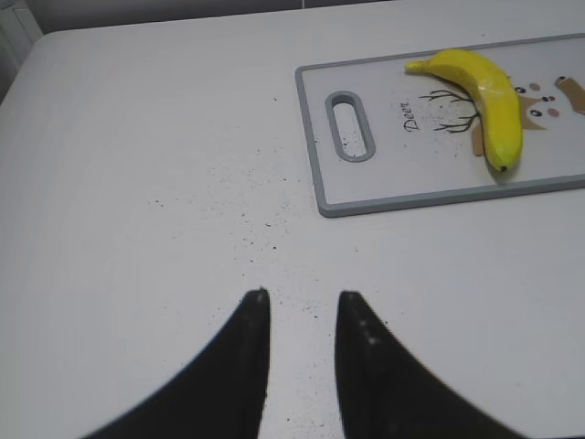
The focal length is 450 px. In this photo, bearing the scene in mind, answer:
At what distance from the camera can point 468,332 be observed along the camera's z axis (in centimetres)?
33.9

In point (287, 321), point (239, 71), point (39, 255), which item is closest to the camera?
point (287, 321)

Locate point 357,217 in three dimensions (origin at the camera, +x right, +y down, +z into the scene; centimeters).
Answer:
(5.7, 1.0, 41.1)

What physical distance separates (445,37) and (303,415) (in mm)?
481

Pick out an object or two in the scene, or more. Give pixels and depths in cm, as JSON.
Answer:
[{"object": "board", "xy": [321, 138], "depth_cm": 46.9}]

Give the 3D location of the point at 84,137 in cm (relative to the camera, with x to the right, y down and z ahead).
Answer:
(-23.3, -7.6, 49.8)

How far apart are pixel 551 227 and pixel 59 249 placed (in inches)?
17.13

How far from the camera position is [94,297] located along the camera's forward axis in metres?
0.376

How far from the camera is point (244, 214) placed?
0.420 metres

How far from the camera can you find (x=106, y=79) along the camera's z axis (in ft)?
1.842

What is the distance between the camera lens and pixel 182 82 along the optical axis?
0.548 m

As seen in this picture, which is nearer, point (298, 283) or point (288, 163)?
point (298, 283)

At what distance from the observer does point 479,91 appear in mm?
457

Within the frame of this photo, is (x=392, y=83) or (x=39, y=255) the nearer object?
(x=39, y=255)

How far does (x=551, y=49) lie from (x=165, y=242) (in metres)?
0.491

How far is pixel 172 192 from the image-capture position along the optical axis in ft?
1.450

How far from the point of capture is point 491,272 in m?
0.369

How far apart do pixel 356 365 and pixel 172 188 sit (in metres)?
0.381
